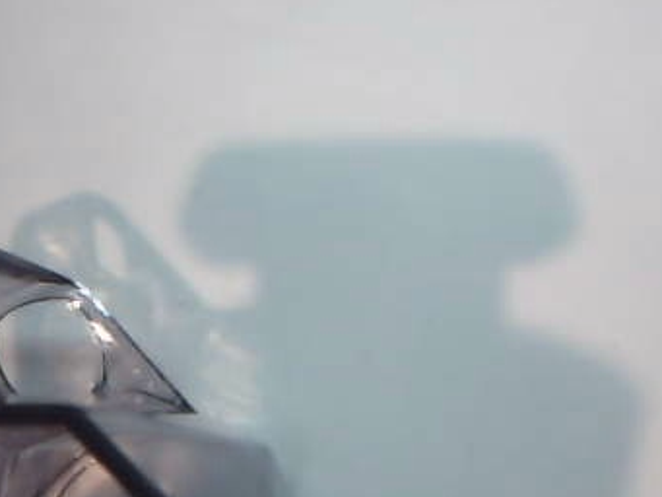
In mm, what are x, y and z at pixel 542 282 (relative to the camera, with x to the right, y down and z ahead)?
(47, 8, 194)

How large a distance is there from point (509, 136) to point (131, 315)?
9.4cm

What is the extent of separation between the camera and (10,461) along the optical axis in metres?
0.207

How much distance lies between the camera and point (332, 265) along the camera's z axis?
19.8 centimetres

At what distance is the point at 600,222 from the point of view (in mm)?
195

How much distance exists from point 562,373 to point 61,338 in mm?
114

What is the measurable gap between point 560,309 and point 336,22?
8.2cm

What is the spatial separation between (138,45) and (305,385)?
8.6cm

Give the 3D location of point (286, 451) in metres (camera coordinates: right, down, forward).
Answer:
(-0.010, 0.045, 0.193)

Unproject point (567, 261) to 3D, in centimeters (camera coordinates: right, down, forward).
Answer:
(5.3, 0.3, 19.5)

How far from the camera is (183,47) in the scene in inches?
8.08

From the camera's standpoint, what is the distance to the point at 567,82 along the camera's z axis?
0.654 feet

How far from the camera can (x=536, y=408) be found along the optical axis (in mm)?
191

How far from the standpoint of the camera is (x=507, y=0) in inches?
7.97

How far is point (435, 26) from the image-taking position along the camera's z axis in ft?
0.665

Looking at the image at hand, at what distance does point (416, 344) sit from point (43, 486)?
0.094 meters

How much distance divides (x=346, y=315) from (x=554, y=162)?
2.27 inches

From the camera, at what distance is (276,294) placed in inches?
7.77
